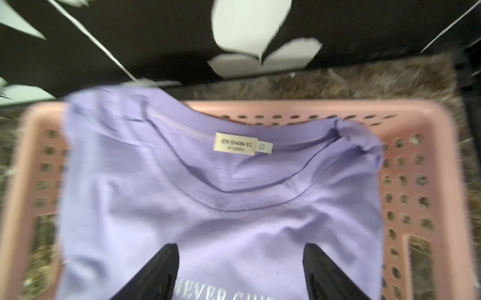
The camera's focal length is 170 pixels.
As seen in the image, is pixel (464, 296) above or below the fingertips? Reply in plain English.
In the image, pixel (464, 296) is below the fingertips.

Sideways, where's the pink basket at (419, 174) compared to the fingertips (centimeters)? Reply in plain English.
I need to move sideways to line up with the pink basket at (419, 174), and the move is 13.4 centimeters to the right.

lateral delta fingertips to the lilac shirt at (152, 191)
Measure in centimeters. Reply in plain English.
The arm's lateral step to align the jaws with the lilac shirt at (152, 191) is 7.4 centimeters to the left.

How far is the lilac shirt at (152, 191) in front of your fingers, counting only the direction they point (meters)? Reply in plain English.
The approach depth from the fingertips to the lilac shirt at (152, 191) is about 0.053 meters.

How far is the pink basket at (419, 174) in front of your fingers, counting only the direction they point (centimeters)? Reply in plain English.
The approach depth from the fingertips to the pink basket at (419, 174) is about 4.4 centimeters.

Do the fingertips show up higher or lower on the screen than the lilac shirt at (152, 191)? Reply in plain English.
In the image, the fingertips appear lower than the lilac shirt at (152, 191).

